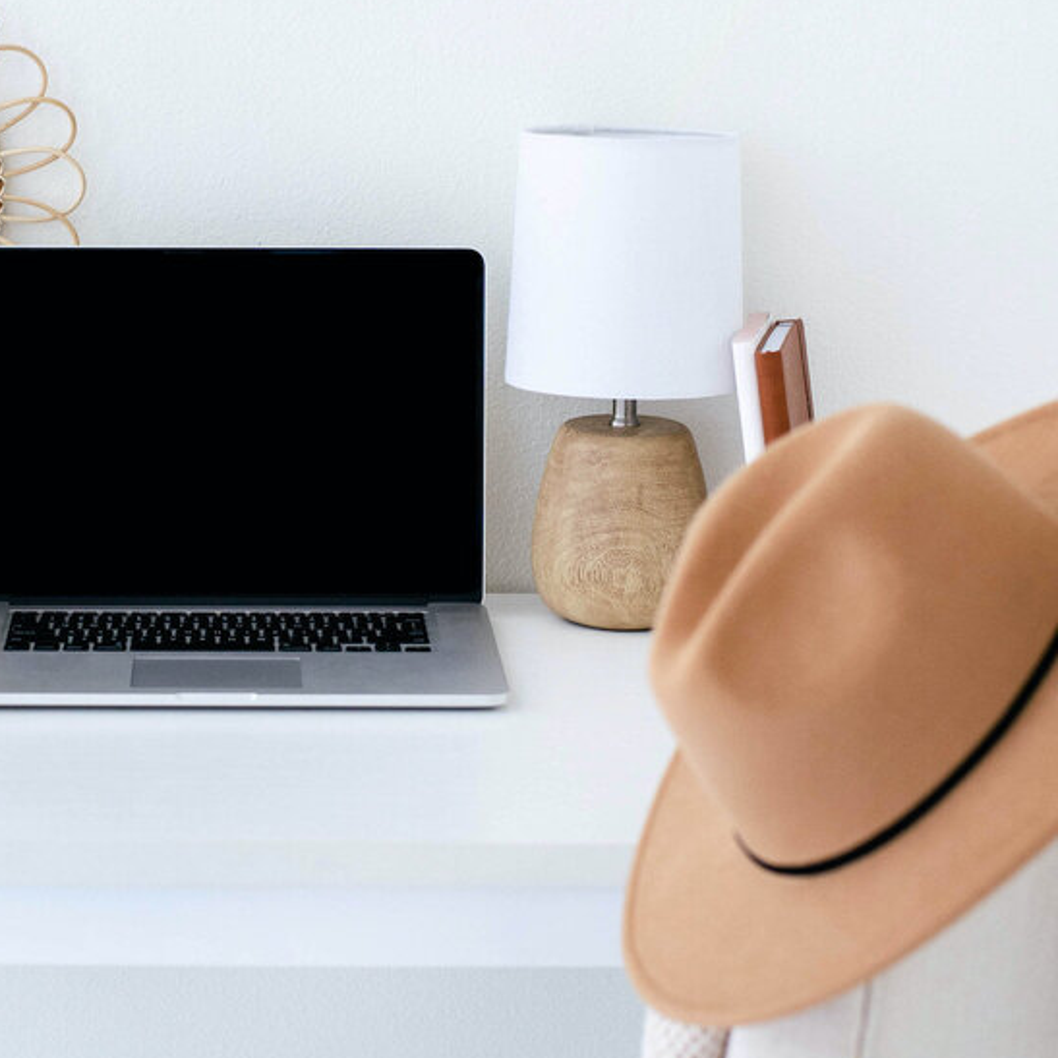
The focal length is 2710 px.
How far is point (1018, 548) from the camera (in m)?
1.171
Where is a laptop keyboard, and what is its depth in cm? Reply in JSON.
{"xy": [215, 633], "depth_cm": 178.4}
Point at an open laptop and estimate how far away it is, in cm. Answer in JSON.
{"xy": [219, 480], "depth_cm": 182.8}
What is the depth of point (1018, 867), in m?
1.150
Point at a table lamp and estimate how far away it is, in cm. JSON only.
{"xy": [621, 345], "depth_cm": 177.2}
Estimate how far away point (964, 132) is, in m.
1.910
